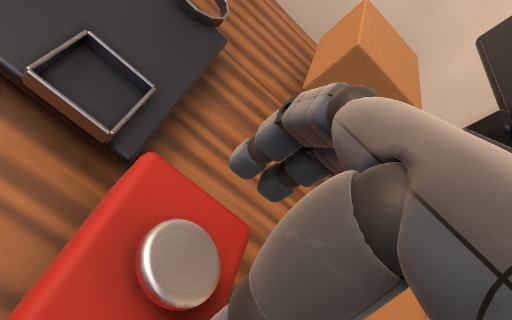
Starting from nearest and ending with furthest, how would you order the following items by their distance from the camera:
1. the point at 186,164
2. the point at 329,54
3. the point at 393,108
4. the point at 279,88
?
1. the point at 393,108
2. the point at 186,164
3. the point at 329,54
4. the point at 279,88

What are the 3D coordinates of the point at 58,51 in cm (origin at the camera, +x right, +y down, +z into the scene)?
(-13.7, -7.5, 25.6)

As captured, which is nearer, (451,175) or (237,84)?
(451,175)

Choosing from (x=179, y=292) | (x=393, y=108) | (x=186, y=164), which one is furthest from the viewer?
(x=186, y=164)

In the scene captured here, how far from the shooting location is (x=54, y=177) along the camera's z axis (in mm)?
261

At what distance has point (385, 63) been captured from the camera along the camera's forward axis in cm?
43.8

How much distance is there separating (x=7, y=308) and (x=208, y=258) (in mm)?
125

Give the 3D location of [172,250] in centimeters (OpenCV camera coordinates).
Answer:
(-4.0, 4.3, 17.7)

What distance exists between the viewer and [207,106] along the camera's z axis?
0.399m

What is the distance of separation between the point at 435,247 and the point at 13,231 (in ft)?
0.822

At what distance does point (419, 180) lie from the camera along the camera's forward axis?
0.065 metres

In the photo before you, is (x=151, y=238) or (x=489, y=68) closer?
(x=151, y=238)

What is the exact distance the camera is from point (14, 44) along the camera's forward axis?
0.253 meters

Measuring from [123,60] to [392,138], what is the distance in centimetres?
26.0

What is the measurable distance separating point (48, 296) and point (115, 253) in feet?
0.111

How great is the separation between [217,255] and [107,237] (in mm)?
56

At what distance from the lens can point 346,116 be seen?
10.0cm

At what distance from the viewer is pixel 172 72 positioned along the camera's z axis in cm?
34.1

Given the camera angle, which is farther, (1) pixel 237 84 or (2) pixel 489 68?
(2) pixel 489 68

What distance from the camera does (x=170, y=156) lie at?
1.101 ft

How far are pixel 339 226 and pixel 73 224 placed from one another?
9.22 inches

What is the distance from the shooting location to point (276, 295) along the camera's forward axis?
7.8 cm

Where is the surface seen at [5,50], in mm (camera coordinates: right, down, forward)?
(-167, -73, 246)
